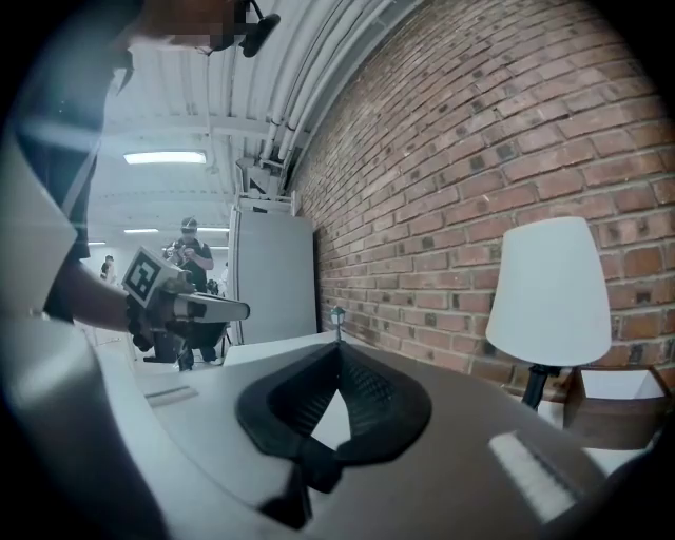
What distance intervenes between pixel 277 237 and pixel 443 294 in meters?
0.946

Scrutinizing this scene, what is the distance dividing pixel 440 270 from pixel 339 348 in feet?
1.402

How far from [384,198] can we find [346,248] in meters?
0.342

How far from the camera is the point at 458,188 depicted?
35.5 centimetres

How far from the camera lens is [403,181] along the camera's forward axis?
519 mm

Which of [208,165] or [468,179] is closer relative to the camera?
[468,179]

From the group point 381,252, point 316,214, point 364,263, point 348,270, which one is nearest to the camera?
point 381,252

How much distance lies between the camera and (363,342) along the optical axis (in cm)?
71.6

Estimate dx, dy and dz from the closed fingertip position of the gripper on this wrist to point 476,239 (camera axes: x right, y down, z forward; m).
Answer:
(0.343, -0.113, 0.219)

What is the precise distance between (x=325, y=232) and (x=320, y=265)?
24.7 centimetres

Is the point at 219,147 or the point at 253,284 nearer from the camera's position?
the point at 253,284

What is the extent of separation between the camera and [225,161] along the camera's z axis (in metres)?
1.897

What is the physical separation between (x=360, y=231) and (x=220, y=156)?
8.411 ft

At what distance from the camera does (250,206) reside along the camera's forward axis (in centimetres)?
140.9

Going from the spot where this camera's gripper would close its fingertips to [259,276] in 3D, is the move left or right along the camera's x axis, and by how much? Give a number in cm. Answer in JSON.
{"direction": "left", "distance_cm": 48.7}

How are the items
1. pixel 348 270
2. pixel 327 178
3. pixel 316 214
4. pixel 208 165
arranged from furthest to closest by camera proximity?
pixel 208 165, pixel 316 214, pixel 327 178, pixel 348 270

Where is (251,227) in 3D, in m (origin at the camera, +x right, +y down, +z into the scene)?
(-0.559, -0.229, 0.903)

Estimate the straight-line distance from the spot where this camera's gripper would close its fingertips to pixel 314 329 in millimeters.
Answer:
1040

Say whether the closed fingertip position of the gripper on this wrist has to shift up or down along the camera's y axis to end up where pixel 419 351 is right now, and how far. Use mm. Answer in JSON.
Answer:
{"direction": "down", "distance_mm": 238}

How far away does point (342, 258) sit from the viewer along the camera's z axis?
0.895 meters

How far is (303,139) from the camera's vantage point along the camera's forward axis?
1.712 m

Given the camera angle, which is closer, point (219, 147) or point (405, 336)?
point (405, 336)

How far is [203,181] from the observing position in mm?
2175

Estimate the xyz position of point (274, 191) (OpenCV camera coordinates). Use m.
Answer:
(-1.067, -1.164, 2.317)

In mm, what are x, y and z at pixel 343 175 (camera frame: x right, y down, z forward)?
(11, -529, 882)

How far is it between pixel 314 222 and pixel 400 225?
0.883 m

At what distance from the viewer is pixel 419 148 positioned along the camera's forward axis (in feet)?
1.461
